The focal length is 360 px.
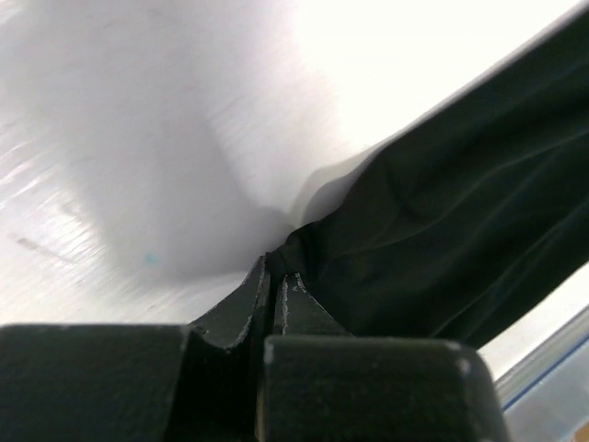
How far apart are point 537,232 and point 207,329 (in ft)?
0.668

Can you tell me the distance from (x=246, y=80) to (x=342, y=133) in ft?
0.141

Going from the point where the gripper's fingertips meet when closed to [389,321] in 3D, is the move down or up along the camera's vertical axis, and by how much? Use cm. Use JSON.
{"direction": "down", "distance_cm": 3.7}

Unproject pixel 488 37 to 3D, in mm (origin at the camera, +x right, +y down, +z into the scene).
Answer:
(77, -74, 141)

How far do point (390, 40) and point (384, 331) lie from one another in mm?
147

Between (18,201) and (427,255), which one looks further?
(427,255)

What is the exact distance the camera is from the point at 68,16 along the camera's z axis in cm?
8.6

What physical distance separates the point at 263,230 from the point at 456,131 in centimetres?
9.4

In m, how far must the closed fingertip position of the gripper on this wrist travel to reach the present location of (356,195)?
0.044

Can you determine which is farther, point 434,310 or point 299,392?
point 434,310

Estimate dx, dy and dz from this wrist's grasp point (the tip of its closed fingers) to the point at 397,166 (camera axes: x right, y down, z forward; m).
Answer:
(0.050, -0.042, 0.004)

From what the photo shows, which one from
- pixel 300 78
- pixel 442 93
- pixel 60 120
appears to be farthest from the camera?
pixel 442 93

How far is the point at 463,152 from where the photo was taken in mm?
163

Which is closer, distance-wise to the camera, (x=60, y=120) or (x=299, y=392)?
(x=299, y=392)

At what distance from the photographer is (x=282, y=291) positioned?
106 millimetres

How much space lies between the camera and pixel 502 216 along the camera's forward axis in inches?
7.67

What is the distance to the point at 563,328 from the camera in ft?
1.213

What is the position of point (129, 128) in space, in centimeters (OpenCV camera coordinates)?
(-4.8, -2.8, 10.4)

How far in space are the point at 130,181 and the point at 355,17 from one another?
0.293ft

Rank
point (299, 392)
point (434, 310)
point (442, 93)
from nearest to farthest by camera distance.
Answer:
point (299, 392), point (442, 93), point (434, 310)

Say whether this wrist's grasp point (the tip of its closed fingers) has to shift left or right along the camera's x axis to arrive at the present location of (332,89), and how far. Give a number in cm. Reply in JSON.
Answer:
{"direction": "right", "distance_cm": 2.0}

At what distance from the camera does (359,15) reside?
11.6 cm

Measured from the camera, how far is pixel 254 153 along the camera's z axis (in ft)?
0.409

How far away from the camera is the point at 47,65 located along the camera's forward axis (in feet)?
0.292

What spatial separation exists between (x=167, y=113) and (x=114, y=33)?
2.4 centimetres

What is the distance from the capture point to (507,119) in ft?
0.534

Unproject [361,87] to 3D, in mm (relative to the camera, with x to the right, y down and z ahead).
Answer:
(24, -49, 129)
